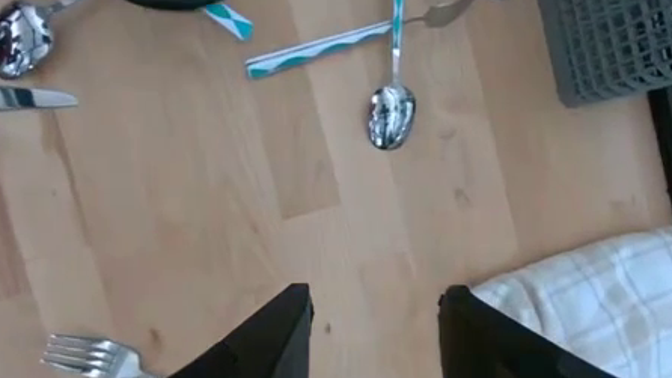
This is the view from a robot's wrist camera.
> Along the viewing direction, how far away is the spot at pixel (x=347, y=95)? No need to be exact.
393 millimetres
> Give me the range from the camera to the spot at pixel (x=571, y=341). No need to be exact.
374 millimetres
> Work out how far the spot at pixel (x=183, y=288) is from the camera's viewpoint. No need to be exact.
358 millimetres
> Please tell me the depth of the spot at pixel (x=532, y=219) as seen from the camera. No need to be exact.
416 millimetres
